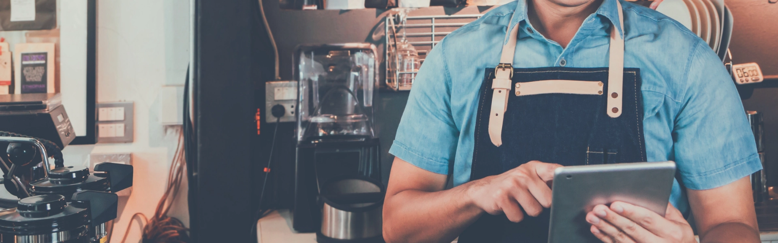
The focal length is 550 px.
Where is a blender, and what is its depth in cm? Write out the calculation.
Position in the image: (332, 122)
Opposite edges: (315, 230), (345, 44)
Span in pixels = sqrt((345 - 315)^2 + (230 - 44)^2) = 188 px
Real span: about 45.0 cm
Distance from the camera = focal length * real span / span in pixels = 550 * 45.0 / 188 = 131.6 cm
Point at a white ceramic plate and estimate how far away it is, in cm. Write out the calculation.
Position in the image: (726, 33)
Opposite edges: (722, 60), (728, 8)
Span in pixels = sqrt((728 - 722)^2 + (60 - 8)^2) = 52 px
Real span: about 13.0 cm
Distance from the camera = focal length * real span / span in pixels = 550 * 13.0 / 52 = 137.5 cm
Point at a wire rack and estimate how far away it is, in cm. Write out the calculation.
Position in the image: (418, 38)
Opposite edges: (386, 64), (481, 14)
Span in pixels = sqrt((481 - 386)^2 + (64 - 14)^2) = 107 px
Real span: about 27.9 cm
Distance from the camera = focal length * real span / span in pixels = 550 * 27.9 / 107 = 143.4 cm
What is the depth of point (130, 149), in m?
1.472
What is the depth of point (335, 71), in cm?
133.9
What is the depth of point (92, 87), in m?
1.418
